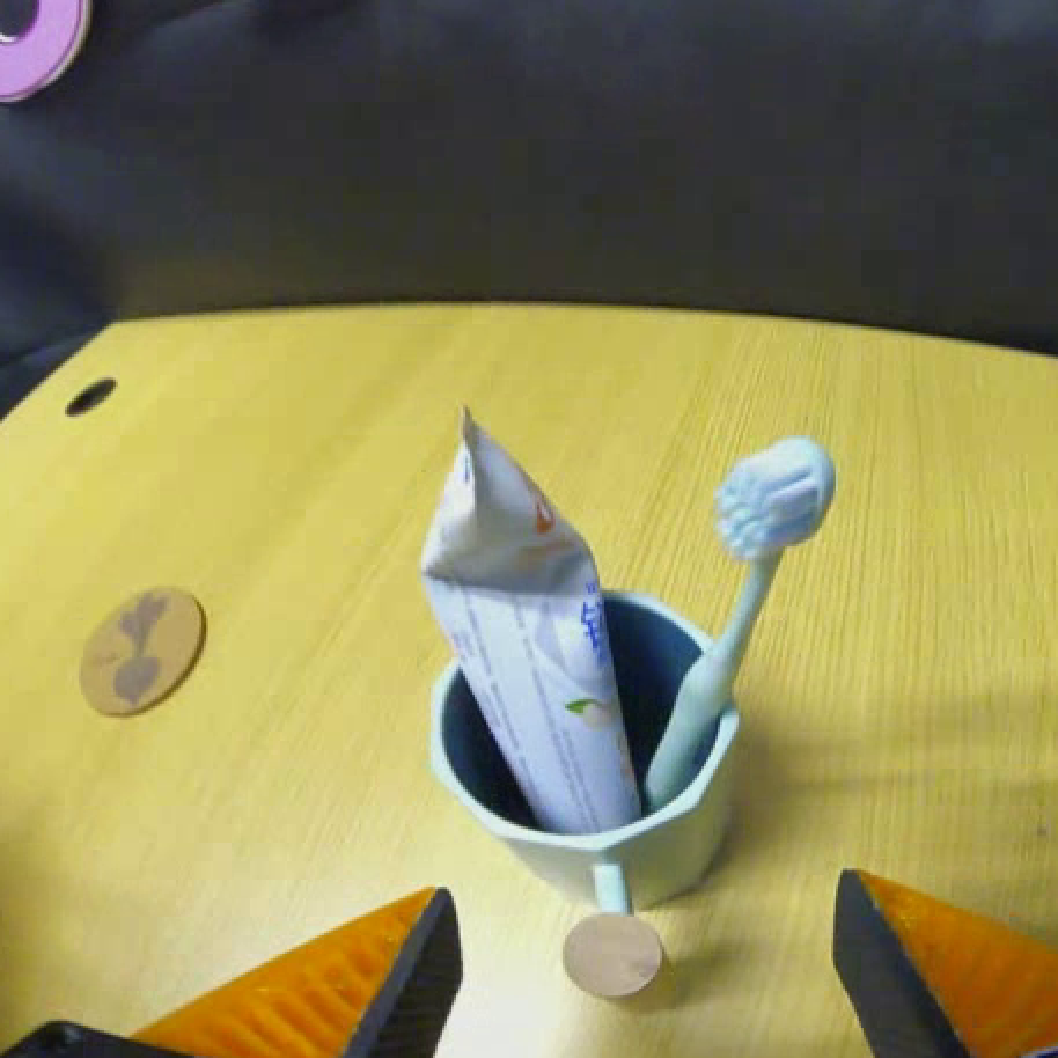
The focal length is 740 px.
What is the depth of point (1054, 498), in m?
0.328
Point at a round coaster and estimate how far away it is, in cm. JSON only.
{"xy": [140, 649], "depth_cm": 32.0}
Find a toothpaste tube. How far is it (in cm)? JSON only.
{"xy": [510, 568], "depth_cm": 16.6}
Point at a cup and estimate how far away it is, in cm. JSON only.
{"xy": [623, 869], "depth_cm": 16.2}
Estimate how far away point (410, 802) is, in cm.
25.7
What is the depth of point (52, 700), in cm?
30.3
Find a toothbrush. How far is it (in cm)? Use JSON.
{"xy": [779, 491], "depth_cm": 10.8}
